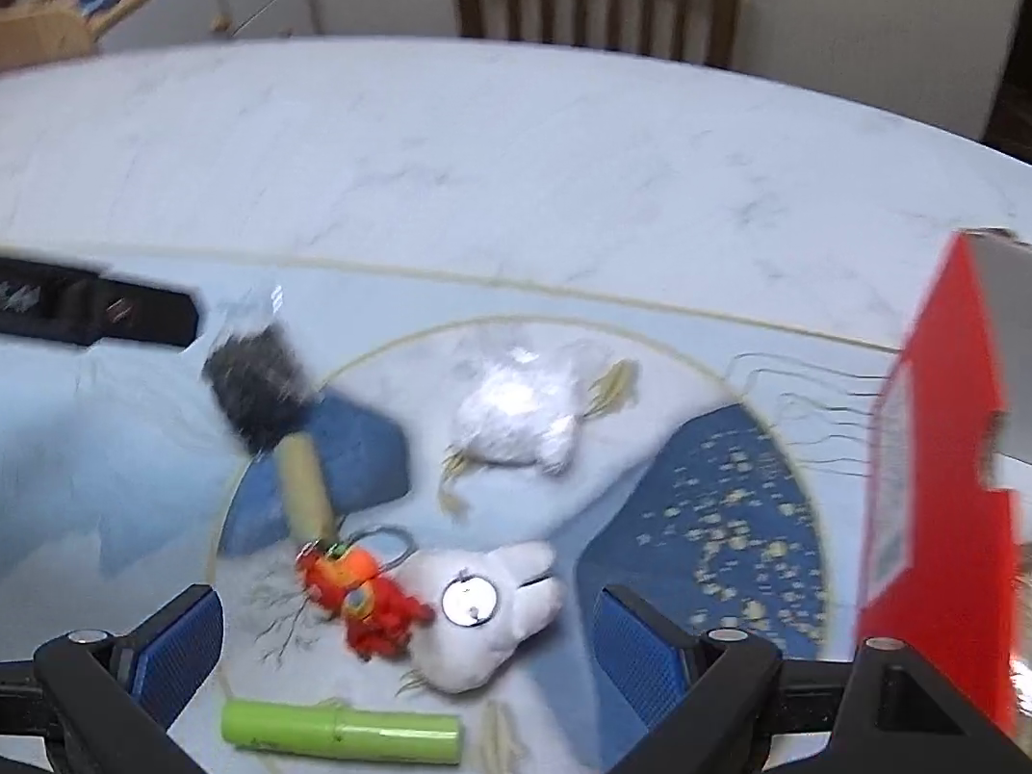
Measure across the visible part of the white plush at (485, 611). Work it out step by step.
Actual span ≈ 4.1 cm
Edge pixels: (474, 551), (497, 670)
Span in pixels = √((497 - 474)² + (670 - 551)²) = 121 px
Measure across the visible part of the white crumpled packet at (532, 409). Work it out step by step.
Actual span ≈ 5.0 cm
Edge pixels: (462, 398), (581, 417)
Span in pixels = √((581 - 462)² + (417 - 398)²) = 121 px
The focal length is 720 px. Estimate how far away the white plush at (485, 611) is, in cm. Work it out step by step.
Distance = focal length · actual span / span in pixels = 720 · 4.1 / 121 = 24.4 cm
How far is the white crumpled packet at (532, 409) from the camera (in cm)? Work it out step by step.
Distance = focal length · actual span / span in pixels = 720 · 5.0 / 121 = 29.8 cm
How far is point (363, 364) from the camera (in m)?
0.340
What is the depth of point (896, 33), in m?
0.884
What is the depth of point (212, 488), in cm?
30.6
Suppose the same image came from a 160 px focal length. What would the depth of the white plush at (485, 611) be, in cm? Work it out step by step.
Distance = focal length · actual span / span in pixels = 160 · 4.1 / 121 = 5.4 cm
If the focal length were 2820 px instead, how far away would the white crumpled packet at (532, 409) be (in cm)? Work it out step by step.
Distance = focal length · actual span / span in pixels = 2820 · 5.0 / 121 = 116.5 cm
